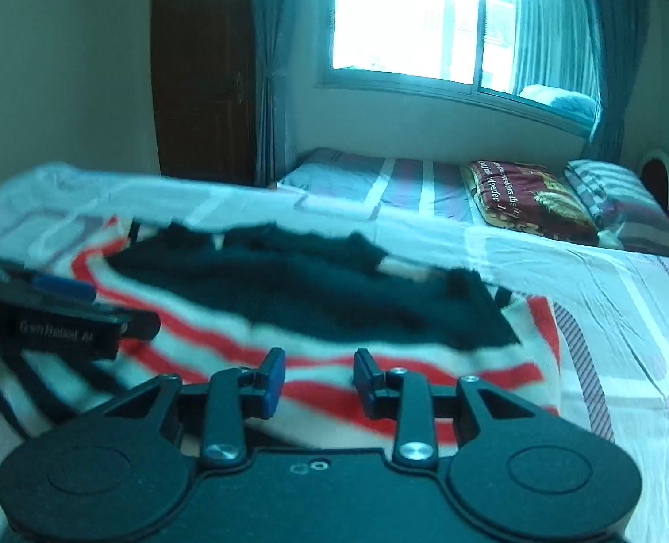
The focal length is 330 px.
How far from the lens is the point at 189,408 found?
3.26 inches

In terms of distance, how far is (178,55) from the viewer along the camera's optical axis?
164.1 cm

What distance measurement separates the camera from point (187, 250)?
0.298 metres

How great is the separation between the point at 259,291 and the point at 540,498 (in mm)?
228

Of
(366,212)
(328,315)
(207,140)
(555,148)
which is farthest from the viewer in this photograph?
(207,140)

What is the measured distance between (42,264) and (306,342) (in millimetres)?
361

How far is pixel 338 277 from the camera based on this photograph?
278 mm

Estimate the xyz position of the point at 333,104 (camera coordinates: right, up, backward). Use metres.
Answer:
(0.002, 0.923, -1.653)

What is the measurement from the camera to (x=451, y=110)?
60.19 inches

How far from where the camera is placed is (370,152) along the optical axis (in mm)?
1751

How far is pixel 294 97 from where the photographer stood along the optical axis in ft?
5.429

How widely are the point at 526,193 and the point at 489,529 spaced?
1302mm

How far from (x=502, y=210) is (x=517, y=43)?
2383 mm

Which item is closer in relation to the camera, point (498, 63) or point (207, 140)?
point (207, 140)

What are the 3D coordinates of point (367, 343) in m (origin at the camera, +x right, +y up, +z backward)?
(0.022, -0.047, -0.210)

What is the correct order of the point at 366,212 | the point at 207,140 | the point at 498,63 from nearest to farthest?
1. the point at 366,212
2. the point at 207,140
3. the point at 498,63

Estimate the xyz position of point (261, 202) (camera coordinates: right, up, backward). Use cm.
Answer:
(-9.8, 9.3, -43.0)

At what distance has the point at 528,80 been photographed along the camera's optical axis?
2229 mm

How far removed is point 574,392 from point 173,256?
14.24 inches

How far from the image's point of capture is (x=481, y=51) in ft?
4.476

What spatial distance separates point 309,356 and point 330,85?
178.7cm

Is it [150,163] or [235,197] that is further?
[150,163]
